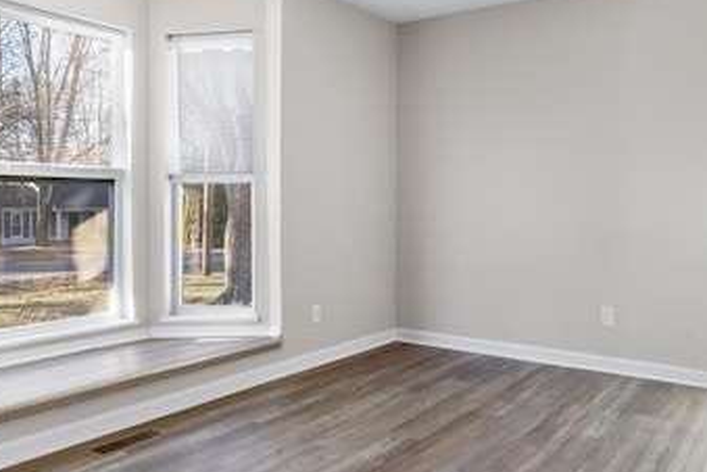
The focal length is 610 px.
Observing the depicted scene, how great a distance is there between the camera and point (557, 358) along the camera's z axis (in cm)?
423

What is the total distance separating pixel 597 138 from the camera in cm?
402

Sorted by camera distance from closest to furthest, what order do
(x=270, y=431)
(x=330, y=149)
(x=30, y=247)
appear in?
(x=270, y=431), (x=30, y=247), (x=330, y=149)

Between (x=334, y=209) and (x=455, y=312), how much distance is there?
1.26 metres

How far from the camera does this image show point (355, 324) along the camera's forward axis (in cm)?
459

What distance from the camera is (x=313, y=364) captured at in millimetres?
4192

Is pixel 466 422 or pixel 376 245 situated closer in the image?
pixel 466 422

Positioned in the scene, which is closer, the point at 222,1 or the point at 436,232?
the point at 222,1

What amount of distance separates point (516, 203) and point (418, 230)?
85 centimetres

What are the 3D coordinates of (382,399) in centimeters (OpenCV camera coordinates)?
(17, 93, 353)

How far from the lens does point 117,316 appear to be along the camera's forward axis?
13.3 feet

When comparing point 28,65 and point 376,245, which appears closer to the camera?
point 28,65

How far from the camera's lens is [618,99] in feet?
12.9

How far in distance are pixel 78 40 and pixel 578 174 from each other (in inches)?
132

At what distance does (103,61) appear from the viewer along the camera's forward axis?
3941 millimetres

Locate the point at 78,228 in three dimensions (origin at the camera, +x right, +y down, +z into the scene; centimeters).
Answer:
(-171, -5, 386)

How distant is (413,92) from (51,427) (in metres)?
3.39

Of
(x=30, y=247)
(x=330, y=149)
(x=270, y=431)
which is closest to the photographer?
(x=270, y=431)

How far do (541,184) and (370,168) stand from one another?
50.2 inches

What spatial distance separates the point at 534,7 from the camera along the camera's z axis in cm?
423

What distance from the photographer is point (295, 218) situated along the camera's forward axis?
4.04 meters

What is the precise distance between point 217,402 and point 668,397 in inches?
101

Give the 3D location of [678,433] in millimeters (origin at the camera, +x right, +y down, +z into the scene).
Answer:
(1595, 961, 2988)
